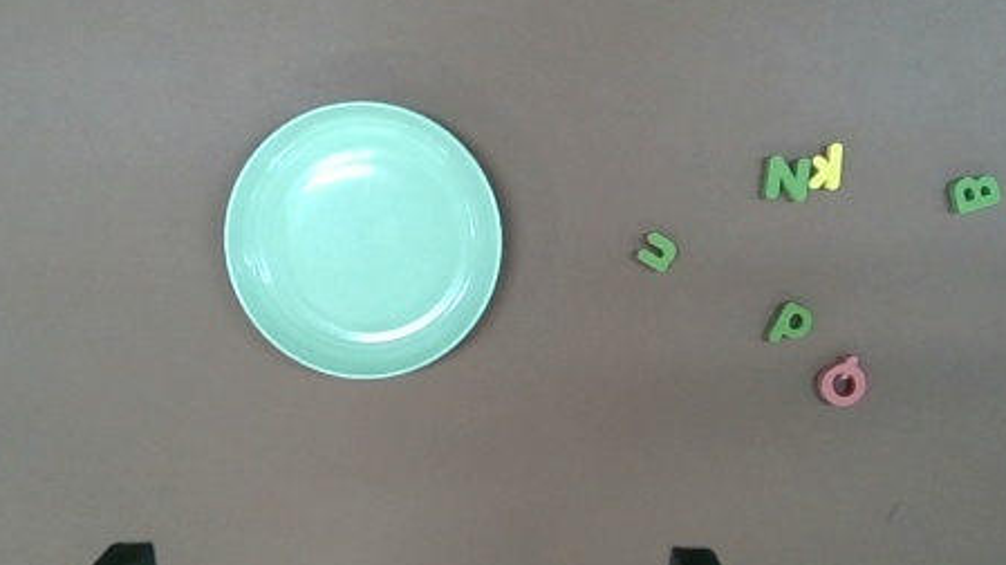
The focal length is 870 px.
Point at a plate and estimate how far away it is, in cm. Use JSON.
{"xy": [361, 214], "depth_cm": 64.0}
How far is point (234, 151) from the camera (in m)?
0.639
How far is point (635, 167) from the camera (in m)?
0.635
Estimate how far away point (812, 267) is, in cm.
64.2
